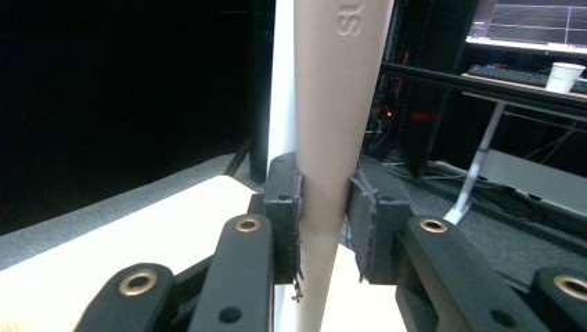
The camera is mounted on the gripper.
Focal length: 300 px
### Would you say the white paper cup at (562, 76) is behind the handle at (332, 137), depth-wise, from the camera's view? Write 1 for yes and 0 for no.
1

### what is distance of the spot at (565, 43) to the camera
The camera is 106.5 cm from the spot at (565, 43).

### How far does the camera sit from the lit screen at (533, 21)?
Close to 109.8 cm.

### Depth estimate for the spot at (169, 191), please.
Somewhere near 155.2 cm.

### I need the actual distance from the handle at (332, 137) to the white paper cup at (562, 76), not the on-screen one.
About 112.9 cm, straight-line.

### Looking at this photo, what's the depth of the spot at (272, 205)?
Roughly 7.6 cm.

